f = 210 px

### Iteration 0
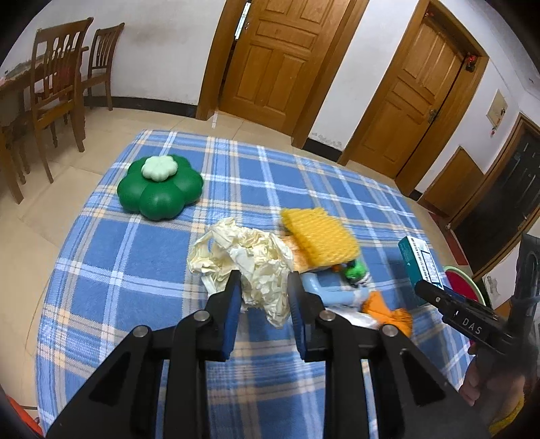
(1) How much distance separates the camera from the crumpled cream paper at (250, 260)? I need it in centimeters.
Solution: ~11 centimeters
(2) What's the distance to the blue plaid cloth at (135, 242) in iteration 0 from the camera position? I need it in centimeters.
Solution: ~16 centimeters
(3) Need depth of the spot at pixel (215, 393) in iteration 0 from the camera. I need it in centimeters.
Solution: ~10 centimeters

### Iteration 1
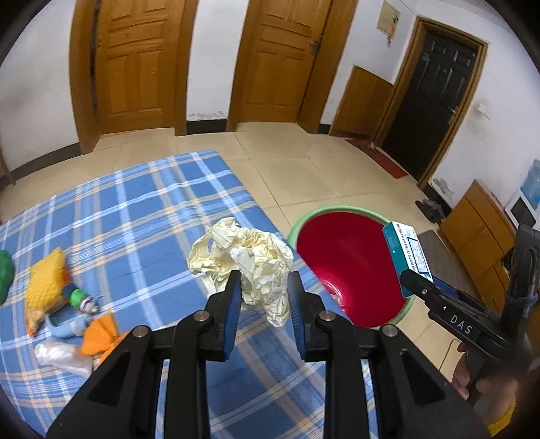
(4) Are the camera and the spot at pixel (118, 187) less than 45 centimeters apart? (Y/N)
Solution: Y
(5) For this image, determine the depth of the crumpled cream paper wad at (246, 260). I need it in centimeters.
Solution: ~11 centimeters
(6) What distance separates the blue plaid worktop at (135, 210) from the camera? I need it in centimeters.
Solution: ~25 centimeters

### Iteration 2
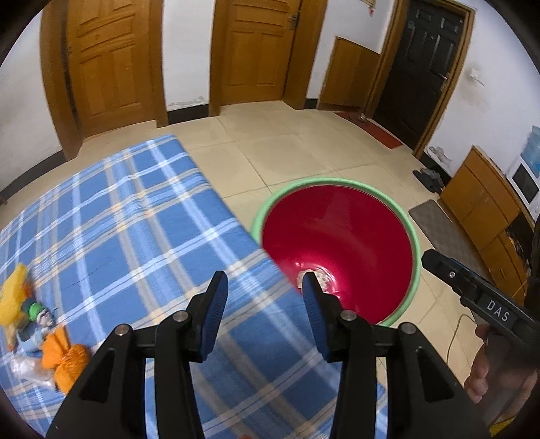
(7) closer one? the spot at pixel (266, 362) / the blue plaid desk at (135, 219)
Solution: the spot at pixel (266, 362)
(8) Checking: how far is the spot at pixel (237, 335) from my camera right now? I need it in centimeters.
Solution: ~15 centimeters
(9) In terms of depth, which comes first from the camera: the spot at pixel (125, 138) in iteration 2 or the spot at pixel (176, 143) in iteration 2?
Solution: the spot at pixel (176, 143) in iteration 2
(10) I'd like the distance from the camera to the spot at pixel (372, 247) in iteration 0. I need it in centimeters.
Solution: ~25 centimeters

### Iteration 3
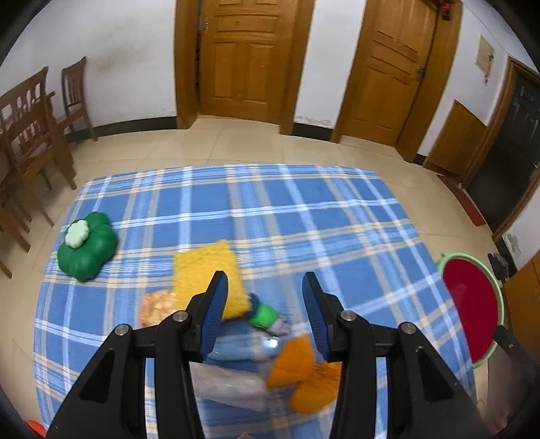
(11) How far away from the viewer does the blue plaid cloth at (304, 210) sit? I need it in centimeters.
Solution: ~27 centimeters
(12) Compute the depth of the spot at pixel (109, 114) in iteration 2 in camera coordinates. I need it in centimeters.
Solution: ~122 centimeters
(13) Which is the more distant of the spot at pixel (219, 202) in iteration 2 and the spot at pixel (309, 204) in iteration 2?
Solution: the spot at pixel (309, 204) in iteration 2
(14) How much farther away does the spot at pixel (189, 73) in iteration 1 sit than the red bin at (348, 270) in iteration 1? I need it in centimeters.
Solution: ~67 centimeters
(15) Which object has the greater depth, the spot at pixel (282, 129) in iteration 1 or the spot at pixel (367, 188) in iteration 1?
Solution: the spot at pixel (282, 129) in iteration 1
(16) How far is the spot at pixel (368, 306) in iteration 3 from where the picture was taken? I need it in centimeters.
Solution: ~19 centimeters
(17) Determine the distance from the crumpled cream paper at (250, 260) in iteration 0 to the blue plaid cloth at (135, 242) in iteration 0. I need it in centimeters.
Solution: ~12 centimeters
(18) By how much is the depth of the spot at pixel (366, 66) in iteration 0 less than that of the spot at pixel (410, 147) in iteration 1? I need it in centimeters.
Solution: 86 centimeters
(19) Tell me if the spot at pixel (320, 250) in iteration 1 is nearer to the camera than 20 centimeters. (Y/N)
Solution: N
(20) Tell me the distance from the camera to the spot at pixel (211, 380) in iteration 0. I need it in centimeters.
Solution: ~11 centimeters
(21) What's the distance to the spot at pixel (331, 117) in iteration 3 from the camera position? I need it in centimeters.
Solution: ~149 centimeters
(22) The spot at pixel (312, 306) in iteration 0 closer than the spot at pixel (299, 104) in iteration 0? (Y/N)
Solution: Y
